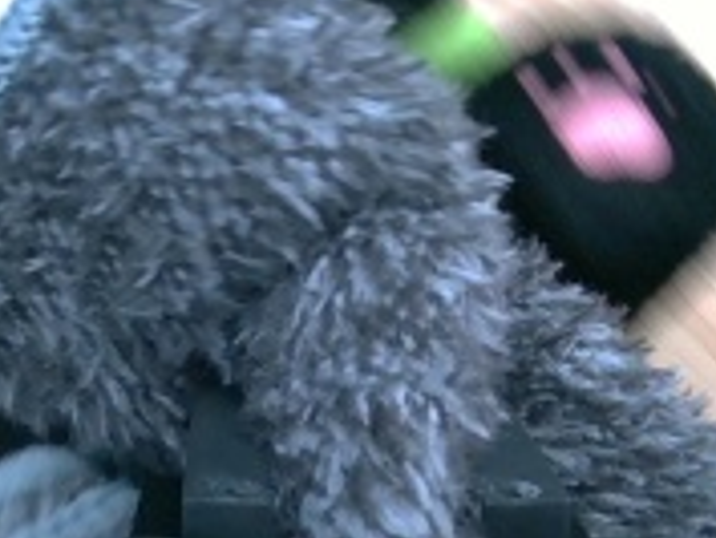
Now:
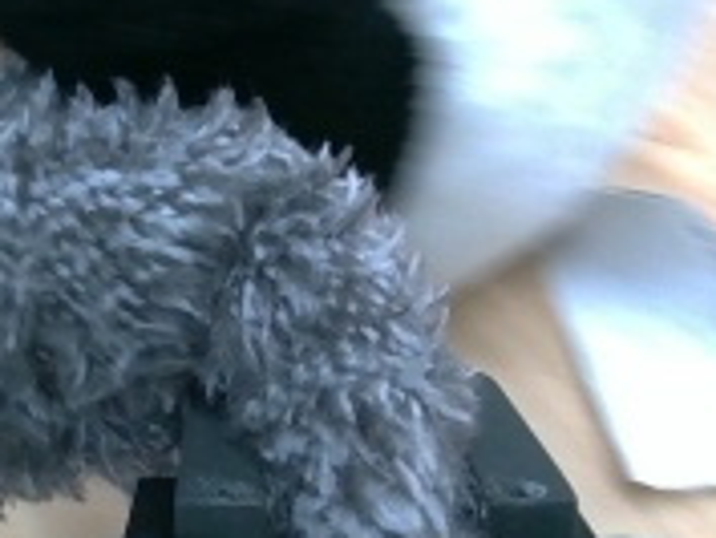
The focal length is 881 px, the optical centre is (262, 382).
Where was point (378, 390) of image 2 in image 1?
moved
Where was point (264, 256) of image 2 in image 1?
moved
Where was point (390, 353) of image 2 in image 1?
moved
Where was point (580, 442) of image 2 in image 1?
out of view
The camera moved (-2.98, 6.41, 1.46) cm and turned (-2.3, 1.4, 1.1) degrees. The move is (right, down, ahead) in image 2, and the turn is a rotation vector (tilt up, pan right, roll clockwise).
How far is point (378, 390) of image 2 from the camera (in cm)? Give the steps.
In image 1: it moved, so can't triangulate
Depth ~ 8.3 cm
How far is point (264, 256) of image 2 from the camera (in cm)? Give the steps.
In image 1: it moved, so can't triangulate
Depth ~ 9.0 cm
